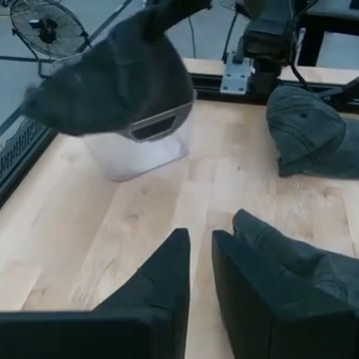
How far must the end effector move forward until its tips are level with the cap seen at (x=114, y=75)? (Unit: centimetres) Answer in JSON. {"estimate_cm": 29.8}
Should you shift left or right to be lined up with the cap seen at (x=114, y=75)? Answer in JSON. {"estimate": "left"}
